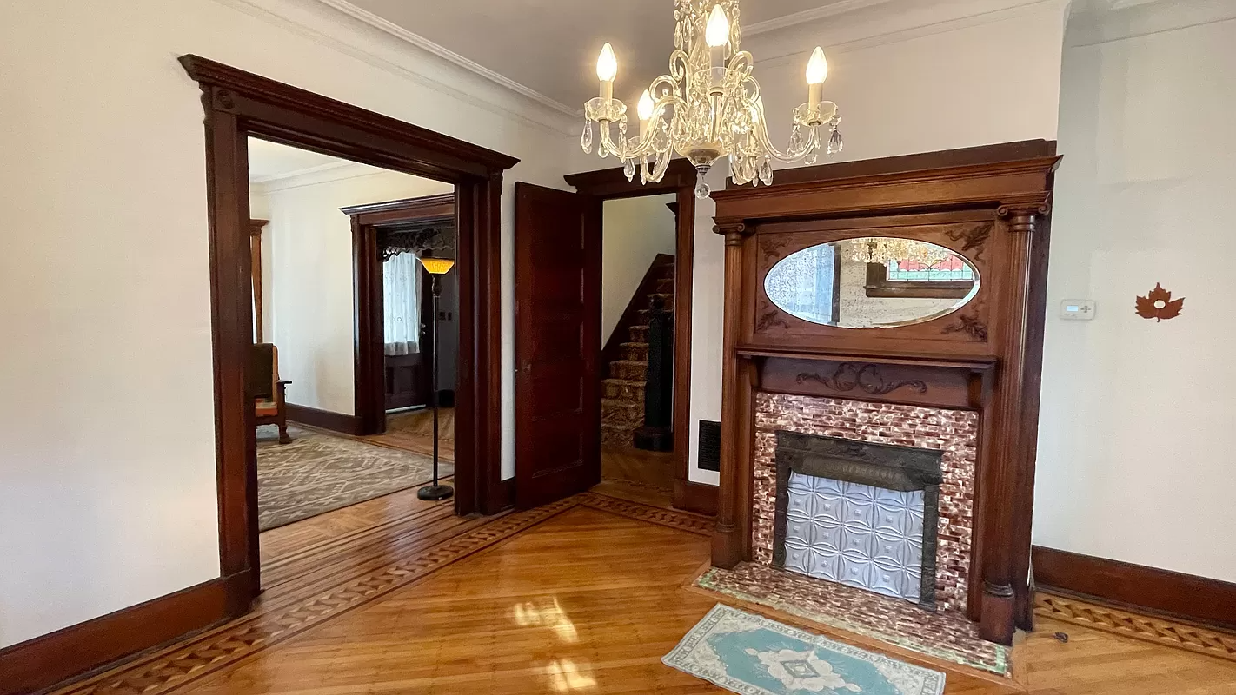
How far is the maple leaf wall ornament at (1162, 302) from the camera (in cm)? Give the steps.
Opposite edges: (1135, 302), (1183, 302)
Real span ≈ 22.9 cm
Apparent span = 1183 - 1135 = 48 px
Focal length ≈ 580 px
Depth = focal length × real span / apparent span = 580 × 22.9 / 48 = 276.7 cm
